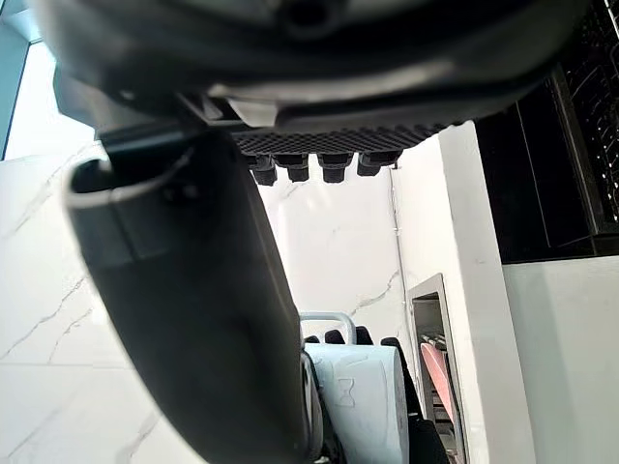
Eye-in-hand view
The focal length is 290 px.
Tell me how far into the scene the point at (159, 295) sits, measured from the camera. 5.2 cm
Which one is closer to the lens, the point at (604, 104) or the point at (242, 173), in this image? the point at (242, 173)
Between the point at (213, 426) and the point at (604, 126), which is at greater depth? the point at (604, 126)
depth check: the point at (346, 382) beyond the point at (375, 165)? yes
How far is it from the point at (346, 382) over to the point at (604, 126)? 41.7 cm
